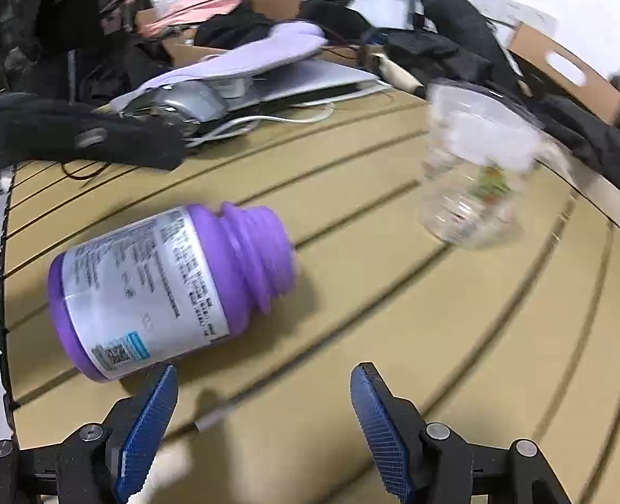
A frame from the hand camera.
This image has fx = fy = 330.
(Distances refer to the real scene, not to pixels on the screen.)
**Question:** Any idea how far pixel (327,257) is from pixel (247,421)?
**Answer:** 101 mm

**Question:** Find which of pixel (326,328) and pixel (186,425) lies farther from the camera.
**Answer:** pixel (326,328)

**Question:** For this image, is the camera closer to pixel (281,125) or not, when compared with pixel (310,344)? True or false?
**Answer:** false

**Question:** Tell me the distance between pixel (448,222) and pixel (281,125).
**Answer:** 201 mm

